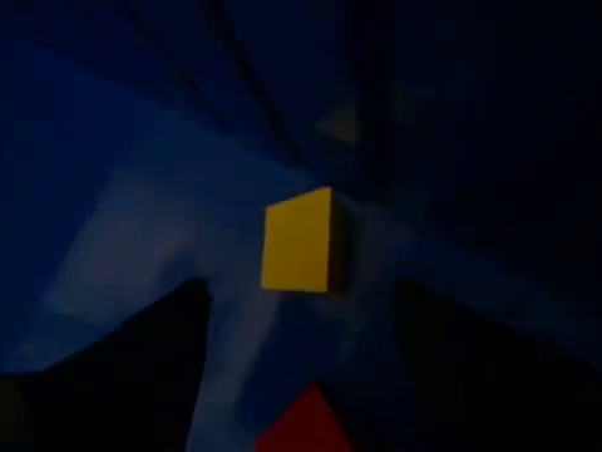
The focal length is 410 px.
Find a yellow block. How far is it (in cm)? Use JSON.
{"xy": [300, 242], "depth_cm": 12.4}
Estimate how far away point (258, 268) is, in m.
0.147
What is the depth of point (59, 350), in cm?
16.8
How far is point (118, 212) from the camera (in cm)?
17.2
